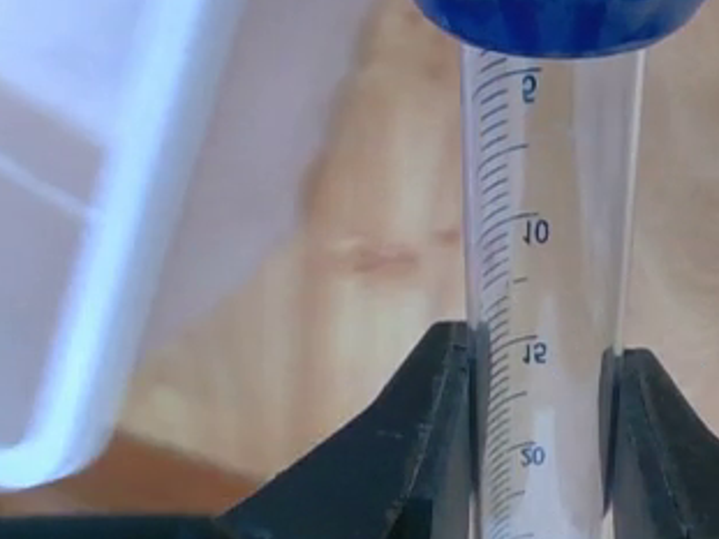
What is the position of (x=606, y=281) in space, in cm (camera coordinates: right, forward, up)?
(3.1, 12.0, -0.1)

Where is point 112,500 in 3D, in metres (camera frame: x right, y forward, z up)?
(-0.096, 0.429, -0.092)

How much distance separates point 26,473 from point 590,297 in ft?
0.645

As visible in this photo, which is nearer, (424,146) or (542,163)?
(542,163)

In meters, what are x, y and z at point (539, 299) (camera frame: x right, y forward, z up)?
(0.022, 0.118, -0.004)

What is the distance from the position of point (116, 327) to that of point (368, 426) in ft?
0.554

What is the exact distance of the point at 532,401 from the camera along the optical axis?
0.123 metres

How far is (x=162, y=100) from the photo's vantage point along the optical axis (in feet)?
0.721

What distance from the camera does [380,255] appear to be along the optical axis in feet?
1.243

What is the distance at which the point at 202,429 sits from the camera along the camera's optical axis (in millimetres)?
447

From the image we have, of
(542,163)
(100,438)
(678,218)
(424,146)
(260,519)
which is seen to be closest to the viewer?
(260,519)

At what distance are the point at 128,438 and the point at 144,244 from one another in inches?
8.92

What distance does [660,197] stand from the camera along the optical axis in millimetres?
321

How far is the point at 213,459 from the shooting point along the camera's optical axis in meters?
0.450

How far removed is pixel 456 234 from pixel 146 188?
149 millimetres

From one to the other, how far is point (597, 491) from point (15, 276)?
28.8 cm

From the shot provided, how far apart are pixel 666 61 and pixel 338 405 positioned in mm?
191

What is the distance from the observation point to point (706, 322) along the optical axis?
1.074 feet

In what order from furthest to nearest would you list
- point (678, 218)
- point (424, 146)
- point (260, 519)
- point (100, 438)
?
point (424, 146) → point (678, 218) → point (100, 438) → point (260, 519)

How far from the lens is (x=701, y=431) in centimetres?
10.0

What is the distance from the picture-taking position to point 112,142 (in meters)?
0.416

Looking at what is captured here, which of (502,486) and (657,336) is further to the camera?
(657,336)

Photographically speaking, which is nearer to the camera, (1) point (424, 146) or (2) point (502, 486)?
(2) point (502, 486)
